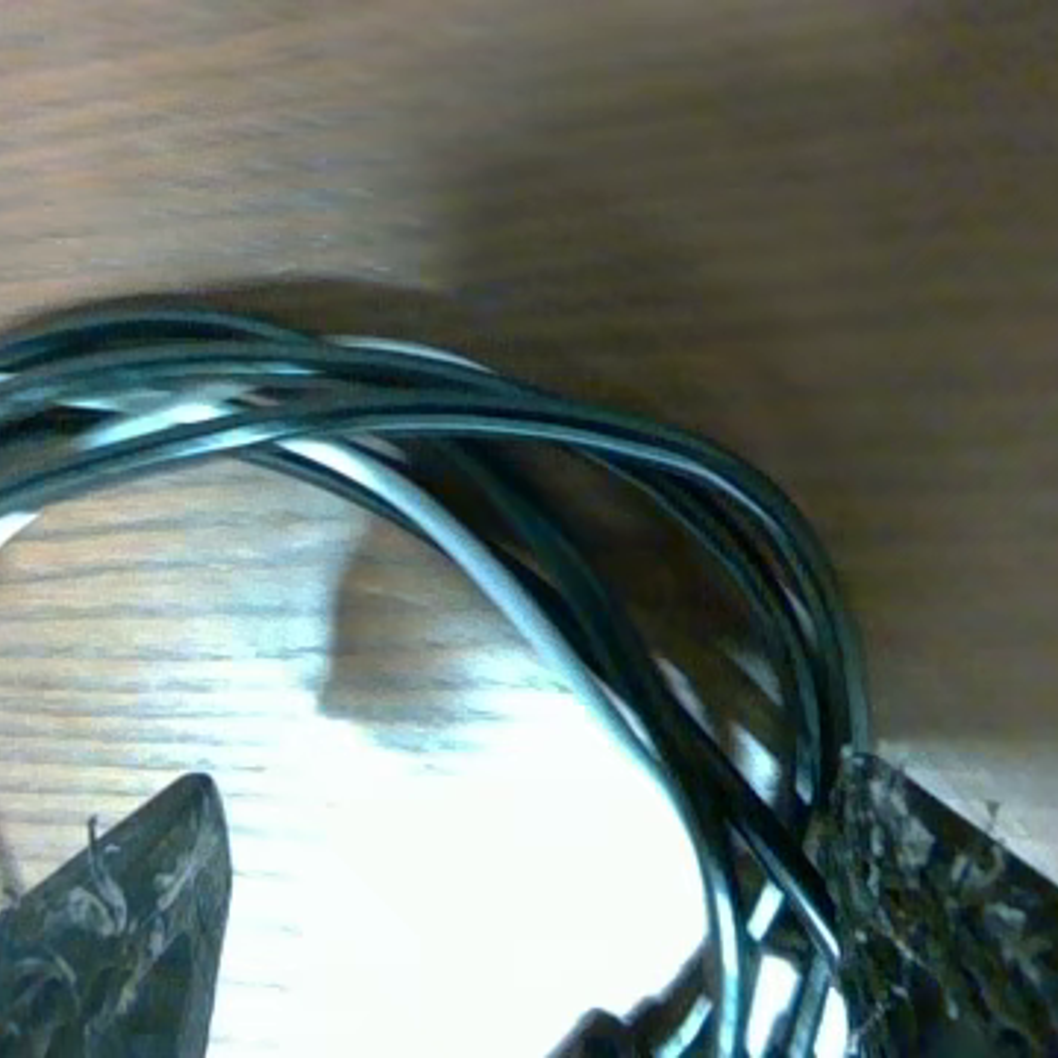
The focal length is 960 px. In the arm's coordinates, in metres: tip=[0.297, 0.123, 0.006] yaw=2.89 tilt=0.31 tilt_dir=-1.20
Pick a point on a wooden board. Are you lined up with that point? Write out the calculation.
Wooden board: at (1015, 254)
Spot straight below the gripper: (537, 785)
Error right in the image ≈ 0.047 m
Error up in the image ≈ 0.062 m
Image right, in the arm's axes = (cos(yaw), sin(yaw)) = (cos(2.89), sin(2.89)) = (-0.969, 0.249)
Image up, in the arm's axes = (-sin(yaw), cos(yaw)) = (-0.249, -0.969)
Move = error right * image right + error up * image up = 0.047 * (-0.969, 0.249) + 0.062 * (-0.249, -0.969) = (-0.061, -0.048) m
New position = tip + move = (0.297, 0.123) + (-0.061, -0.048) = (0.236, 0.075) m
Length of the move = sqrt((-0.061)^2 + (-0.048)^2) = 0.078 m
Lined up (within 0.02 m)? 0.078 >= 0.02, so no
